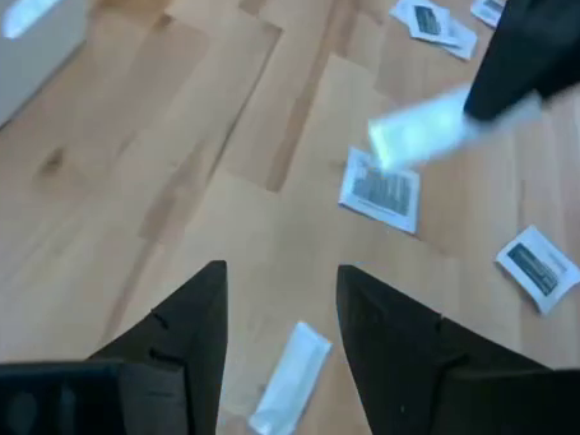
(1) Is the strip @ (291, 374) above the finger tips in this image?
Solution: no
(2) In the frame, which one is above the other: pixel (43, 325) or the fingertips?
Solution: the fingertips
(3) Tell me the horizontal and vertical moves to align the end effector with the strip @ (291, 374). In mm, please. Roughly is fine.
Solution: right 11 millimeters and down 97 millimeters
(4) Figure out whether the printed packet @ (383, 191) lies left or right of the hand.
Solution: right
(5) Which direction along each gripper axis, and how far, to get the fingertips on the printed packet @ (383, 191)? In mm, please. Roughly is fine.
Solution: right 81 millimeters, down 31 millimeters and forward 176 millimeters
